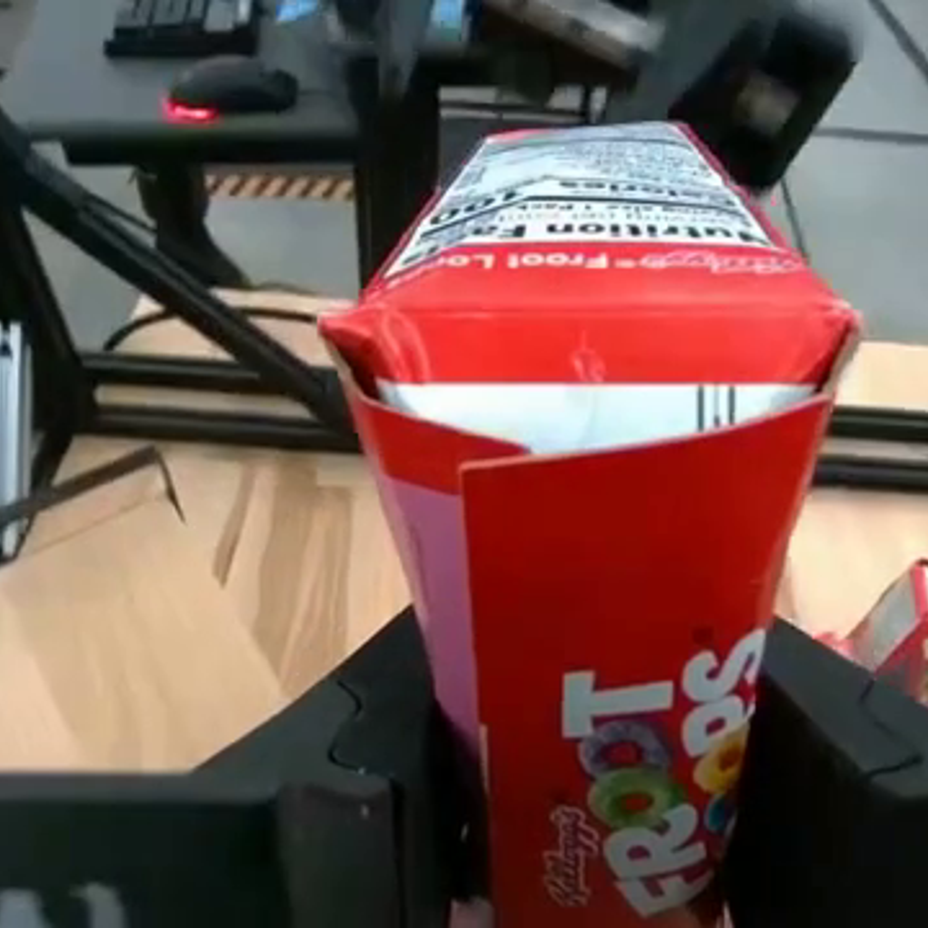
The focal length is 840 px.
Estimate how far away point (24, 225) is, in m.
0.50
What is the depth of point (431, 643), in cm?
6.8
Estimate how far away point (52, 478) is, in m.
0.60
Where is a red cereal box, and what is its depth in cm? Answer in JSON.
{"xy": [594, 344], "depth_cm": 5.6}
